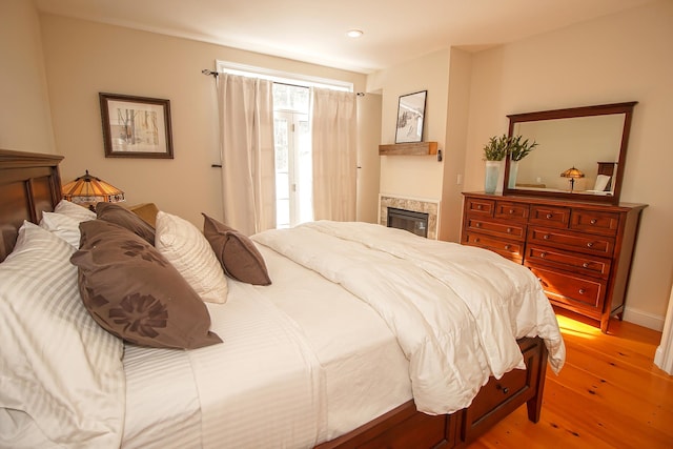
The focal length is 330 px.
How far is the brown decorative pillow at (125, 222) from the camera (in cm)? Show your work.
Endpoints: (96, 205), (155, 234)
Physical size ≈ 28.8 cm
Size in pixels = √((155 − 96)² + (234 − 205)²) = 66 px
Depth = focal length × physical size ÷ size in pixels = 330 × 28.8 ÷ 66 = 144.0 cm
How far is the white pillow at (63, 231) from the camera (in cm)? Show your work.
Endpoints: (42, 213), (80, 238)
Physical size ≈ 17.1 cm
Size in pixels = √((80 − 42)² + (238 − 213)²) = 45 px
Depth = focal length × physical size ÷ size in pixels = 330 × 17.1 ÷ 45 = 125.4 cm
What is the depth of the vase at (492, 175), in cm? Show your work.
Endpoints: (493, 160), (492, 194)
Physical size ≈ 36.3 cm
Size in pixels = √((493 − 492)² + (194 − 160)²) = 34 px
Depth = focal length × physical size ÷ size in pixels = 330 × 36.3 ÷ 34 = 352.3 cm
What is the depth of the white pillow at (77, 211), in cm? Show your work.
Endpoints: (56, 205), (95, 218)
Physical size ≈ 19.4 cm
Size in pixels = √((95 − 56)² + (218 − 205)²) = 41 px
Depth = focal length × physical size ÷ size in pixels = 330 × 19.4 ÷ 41 = 156.1 cm
